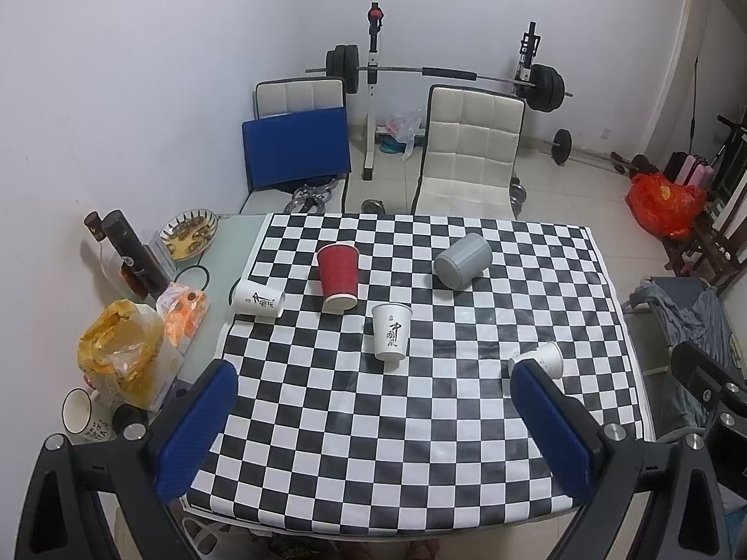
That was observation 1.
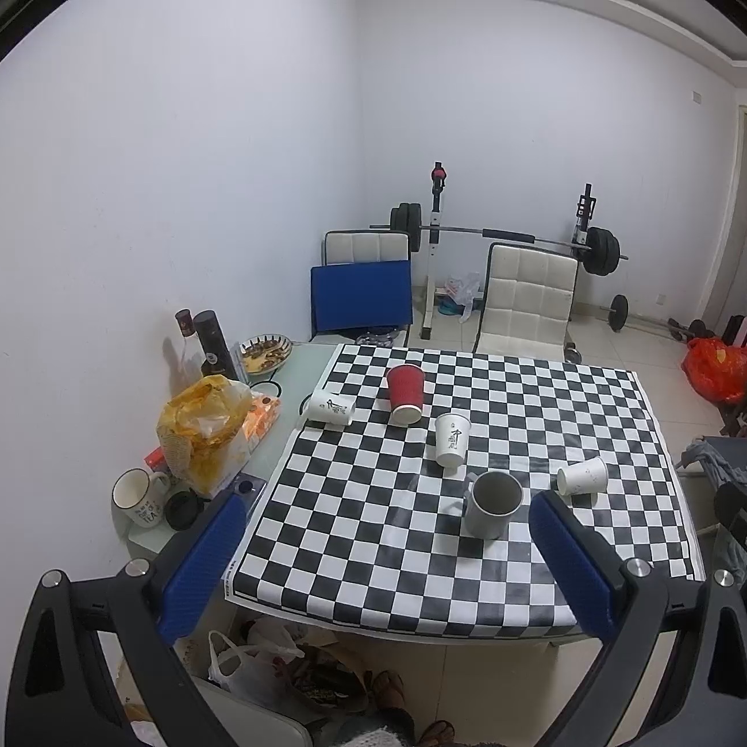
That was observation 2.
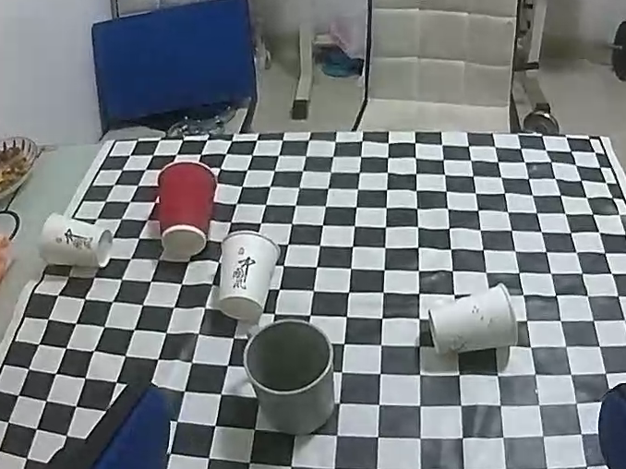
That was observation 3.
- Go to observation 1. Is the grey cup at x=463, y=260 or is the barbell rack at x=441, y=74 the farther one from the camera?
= barbell rack
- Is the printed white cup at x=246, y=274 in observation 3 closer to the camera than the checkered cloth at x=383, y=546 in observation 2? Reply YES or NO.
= NO
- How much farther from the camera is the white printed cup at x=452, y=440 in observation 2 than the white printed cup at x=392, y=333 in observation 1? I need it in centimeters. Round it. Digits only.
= 10
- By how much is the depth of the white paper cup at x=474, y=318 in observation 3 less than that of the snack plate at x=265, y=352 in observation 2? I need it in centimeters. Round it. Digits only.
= 36
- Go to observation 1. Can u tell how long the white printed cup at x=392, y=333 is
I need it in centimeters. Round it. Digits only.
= 11
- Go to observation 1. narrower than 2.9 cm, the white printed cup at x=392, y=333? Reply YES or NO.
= NO
